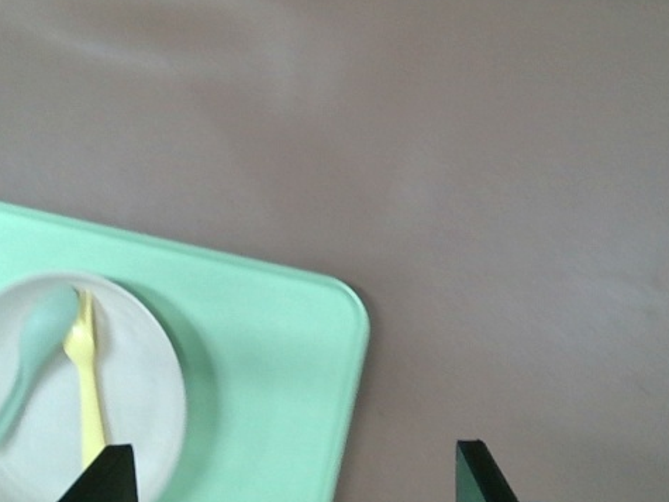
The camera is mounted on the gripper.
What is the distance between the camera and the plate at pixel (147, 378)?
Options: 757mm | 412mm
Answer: 412mm
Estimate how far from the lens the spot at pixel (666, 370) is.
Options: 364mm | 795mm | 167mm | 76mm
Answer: 364mm
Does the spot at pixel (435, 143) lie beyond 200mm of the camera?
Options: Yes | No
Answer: Yes
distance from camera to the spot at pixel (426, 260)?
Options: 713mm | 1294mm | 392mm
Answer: 392mm
